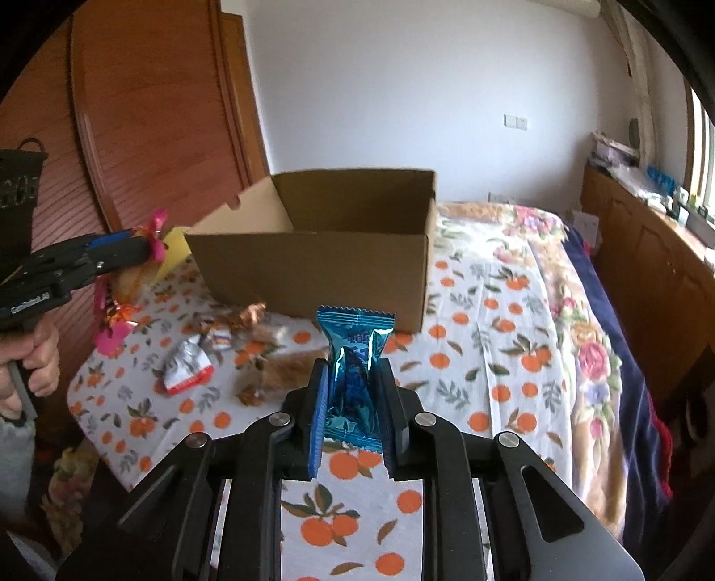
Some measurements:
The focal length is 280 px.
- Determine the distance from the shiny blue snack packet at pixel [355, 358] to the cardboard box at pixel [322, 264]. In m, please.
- 0.168 meters.
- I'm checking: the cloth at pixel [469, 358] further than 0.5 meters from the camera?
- No.
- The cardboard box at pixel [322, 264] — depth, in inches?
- 10.7 inches.
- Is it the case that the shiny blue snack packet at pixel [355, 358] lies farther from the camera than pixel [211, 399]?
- No.
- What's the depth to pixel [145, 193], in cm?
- 69.4 centimeters.
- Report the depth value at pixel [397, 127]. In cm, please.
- 165.5 centimeters.
